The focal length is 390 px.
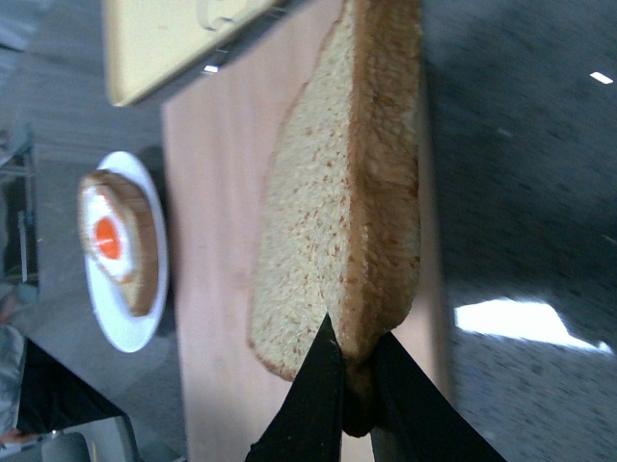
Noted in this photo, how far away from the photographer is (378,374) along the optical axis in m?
0.074

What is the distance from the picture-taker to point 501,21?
0.162 meters

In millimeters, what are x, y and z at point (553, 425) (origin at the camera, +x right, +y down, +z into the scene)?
(99, 77, 154)

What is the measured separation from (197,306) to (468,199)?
0.759 ft

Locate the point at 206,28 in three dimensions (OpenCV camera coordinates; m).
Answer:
(-0.082, -0.167, 0.307)

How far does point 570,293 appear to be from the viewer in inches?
5.86

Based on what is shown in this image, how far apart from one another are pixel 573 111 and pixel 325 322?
0.131 meters

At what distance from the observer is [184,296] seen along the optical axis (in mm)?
333

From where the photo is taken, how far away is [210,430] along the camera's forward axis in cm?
31.4

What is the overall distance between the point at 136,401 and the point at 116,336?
0.337 ft

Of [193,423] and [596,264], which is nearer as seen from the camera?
[596,264]

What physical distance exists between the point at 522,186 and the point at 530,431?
0.104 meters

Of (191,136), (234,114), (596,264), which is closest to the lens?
(596,264)

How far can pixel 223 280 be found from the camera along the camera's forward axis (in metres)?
0.288

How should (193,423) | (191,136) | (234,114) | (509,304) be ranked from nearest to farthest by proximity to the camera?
(509,304)
(234,114)
(191,136)
(193,423)

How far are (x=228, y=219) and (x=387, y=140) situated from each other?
218mm

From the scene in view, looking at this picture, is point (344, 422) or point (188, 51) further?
point (188, 51)

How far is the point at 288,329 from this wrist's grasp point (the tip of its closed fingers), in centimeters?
4.3

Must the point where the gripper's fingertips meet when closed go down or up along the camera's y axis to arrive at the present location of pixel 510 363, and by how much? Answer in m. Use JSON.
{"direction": "down", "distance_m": 0.033}

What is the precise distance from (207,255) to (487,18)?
9.28 inches

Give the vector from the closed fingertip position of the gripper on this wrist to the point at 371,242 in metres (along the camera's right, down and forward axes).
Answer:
(0.004, -0.021, -0.027)

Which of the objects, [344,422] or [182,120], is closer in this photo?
[344,422]

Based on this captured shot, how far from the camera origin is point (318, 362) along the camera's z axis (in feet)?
0.251

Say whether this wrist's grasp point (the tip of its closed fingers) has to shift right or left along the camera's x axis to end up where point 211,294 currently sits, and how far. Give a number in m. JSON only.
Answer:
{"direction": "left", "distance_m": 0.084}

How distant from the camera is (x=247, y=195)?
0.263m

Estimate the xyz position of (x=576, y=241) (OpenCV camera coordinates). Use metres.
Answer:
(0.103, 0.002, 0.146)

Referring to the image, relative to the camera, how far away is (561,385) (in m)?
0.152
